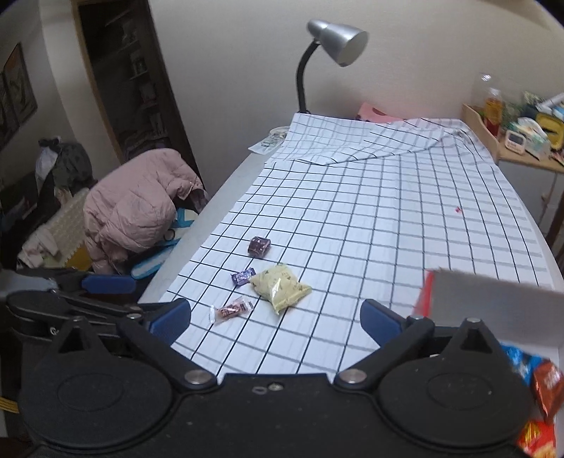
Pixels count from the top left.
If this photo were printed on thin paper and viewed through the back against a light, would the doorway appear to the right or left of the pale yellow packet at (275, 283)? -> right
After img = np.flipud(img), which side of the doorway is the pale yellow packet at (275, 283) on, left or right? -> right
If y counts upward from the bottom of the image, does min(y of the doorway, y of the pale yellow packet at (275, 283)) equal the y of the doorway? -> no
